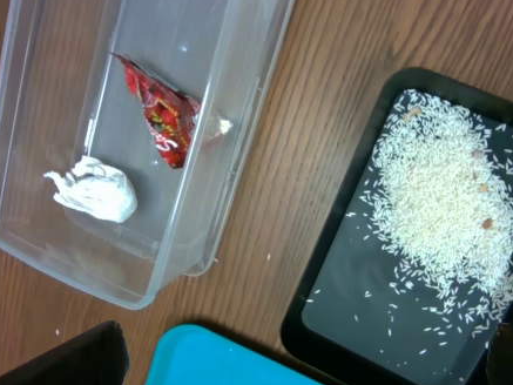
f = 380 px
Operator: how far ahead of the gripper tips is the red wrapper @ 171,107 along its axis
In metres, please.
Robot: 0.278 metres
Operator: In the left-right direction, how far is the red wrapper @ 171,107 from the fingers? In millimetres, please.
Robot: 123 millimetres left
